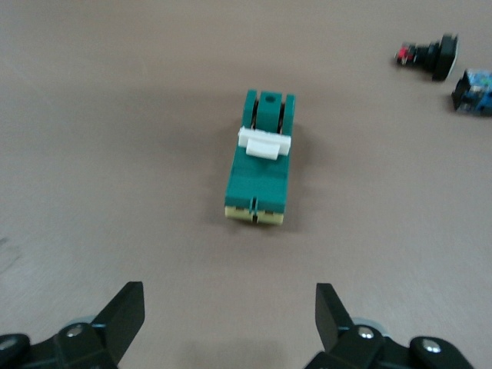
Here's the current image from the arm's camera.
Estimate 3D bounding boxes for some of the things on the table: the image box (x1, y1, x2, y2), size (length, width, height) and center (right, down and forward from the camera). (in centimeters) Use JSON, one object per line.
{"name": "green terminal block", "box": [224, 90, 295, 224], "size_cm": [9.9, 4.2, 4.9], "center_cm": [1.3, -2.3, 23.6]}

